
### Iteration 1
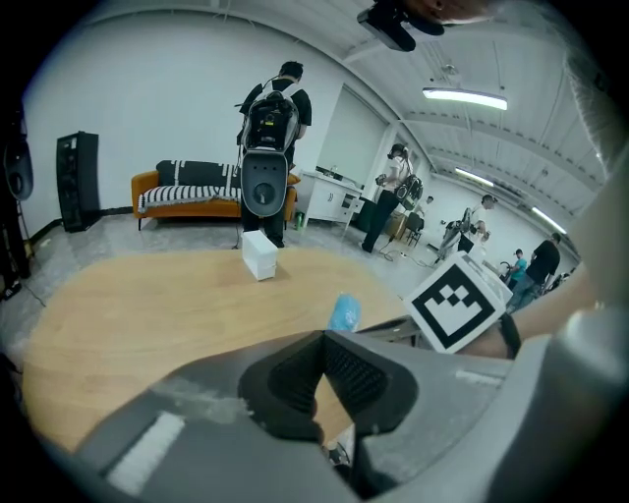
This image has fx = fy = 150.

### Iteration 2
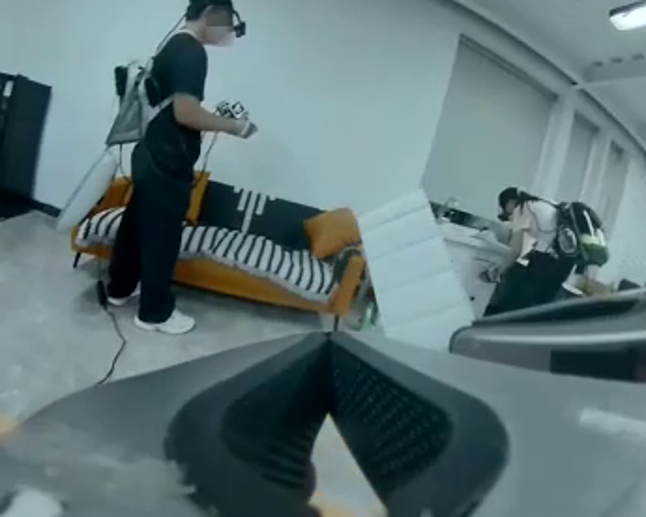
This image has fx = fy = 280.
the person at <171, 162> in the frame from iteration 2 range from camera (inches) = 40.0
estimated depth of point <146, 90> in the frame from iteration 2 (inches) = 35.8
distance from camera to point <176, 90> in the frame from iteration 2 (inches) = 35.8
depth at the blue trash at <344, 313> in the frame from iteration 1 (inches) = 9.5
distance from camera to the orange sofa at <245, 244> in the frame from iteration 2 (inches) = 66.7
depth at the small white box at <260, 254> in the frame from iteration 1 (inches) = 12.2
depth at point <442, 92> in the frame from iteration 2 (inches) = 76.4
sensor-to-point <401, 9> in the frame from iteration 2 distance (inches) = 64.1
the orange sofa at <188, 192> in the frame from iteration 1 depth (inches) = 41.7
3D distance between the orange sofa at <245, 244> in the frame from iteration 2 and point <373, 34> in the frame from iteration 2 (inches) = 70.6
